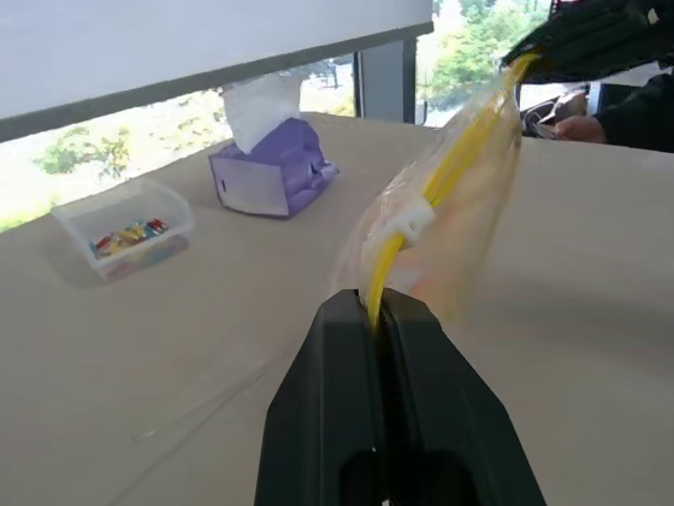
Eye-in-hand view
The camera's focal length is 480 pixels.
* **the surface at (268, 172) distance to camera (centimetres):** 45.5
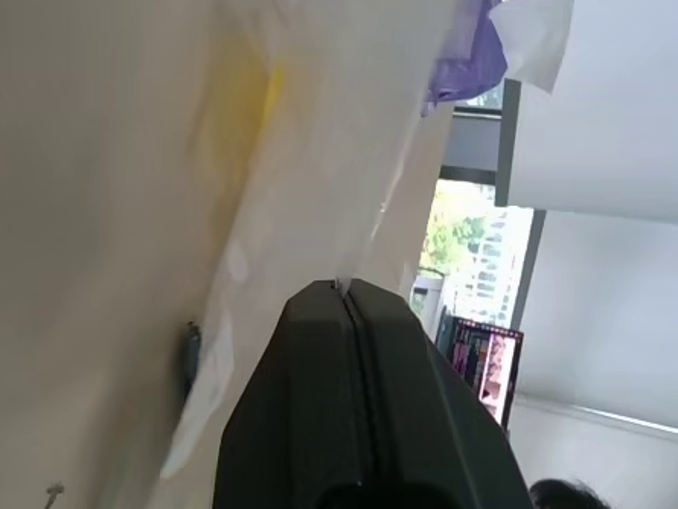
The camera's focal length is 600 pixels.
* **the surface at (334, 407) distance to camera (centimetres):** 6.4
